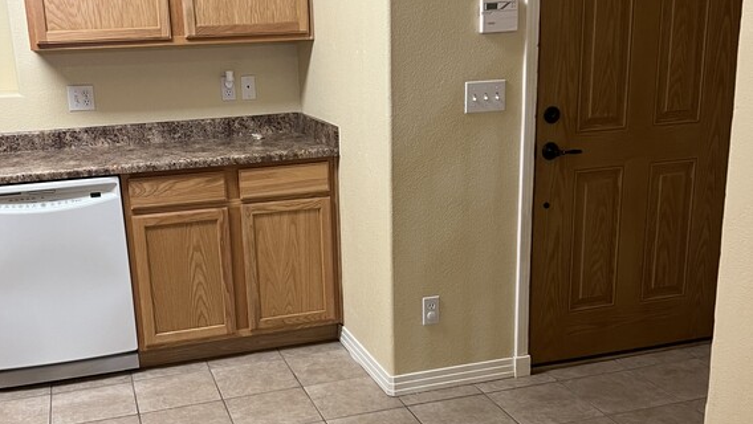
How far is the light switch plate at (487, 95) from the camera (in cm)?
305.7
